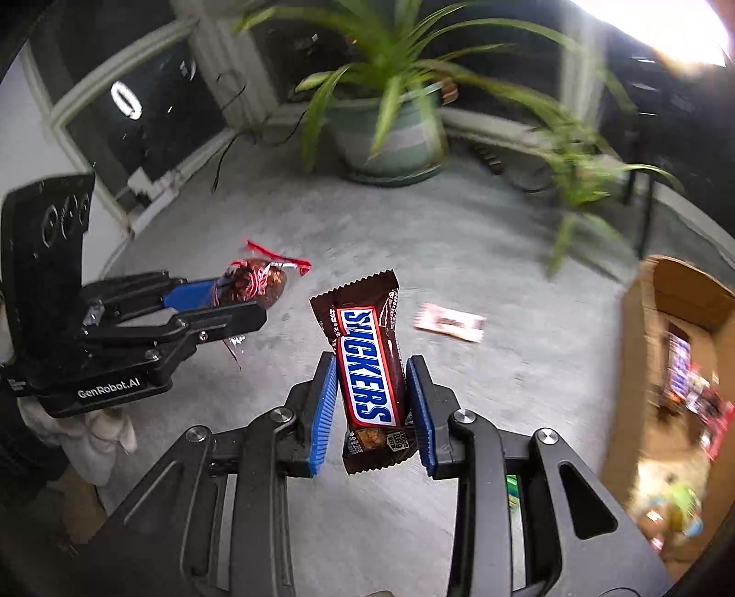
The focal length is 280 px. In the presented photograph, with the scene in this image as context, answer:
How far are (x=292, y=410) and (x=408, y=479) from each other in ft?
0.430

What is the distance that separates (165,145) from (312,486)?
28.23 inches

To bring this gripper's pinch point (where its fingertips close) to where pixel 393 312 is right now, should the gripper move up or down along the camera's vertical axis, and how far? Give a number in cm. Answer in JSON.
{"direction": "up", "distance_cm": 2.7}

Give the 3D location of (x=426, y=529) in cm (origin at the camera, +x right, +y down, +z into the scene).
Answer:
(3.9, 16.0, 13.7)

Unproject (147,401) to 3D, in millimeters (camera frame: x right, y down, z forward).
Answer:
(-253, 125, 232)

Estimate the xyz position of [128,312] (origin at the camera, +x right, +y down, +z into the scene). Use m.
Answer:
(-0.156, 0.013, 0.135)

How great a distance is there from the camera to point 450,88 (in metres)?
0.196

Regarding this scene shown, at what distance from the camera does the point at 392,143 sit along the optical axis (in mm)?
279

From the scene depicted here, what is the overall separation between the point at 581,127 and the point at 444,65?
0.149m

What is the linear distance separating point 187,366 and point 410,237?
26.9cm

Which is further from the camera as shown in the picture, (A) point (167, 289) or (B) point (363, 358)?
(A) point (167, 289)

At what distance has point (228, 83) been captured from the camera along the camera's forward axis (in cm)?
49.4

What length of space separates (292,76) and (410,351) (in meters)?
0.647

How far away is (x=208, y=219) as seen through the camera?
39.0 centimetres

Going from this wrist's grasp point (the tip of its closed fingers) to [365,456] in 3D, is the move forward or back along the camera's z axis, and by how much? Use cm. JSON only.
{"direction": "back", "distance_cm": 2.4}

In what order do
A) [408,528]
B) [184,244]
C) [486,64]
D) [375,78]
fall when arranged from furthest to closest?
[184,244]
[486,64]
[375,78]
[408,528]

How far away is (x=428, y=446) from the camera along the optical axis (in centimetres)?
7.1

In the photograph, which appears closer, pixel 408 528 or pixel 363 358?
pixel 363 358

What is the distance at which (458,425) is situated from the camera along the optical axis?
7.5cm

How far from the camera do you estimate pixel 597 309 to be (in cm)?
19.0

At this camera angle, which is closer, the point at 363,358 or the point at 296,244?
the point at 363,358

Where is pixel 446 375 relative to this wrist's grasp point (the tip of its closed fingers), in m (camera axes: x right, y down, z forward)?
(0.056, 0.025, 0.068)

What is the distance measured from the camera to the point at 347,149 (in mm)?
313

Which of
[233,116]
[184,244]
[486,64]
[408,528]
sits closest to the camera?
[408,528]

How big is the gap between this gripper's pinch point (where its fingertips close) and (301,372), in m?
0.113

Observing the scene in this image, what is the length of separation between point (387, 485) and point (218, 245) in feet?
1.134

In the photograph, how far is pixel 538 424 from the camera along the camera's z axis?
0.159 m
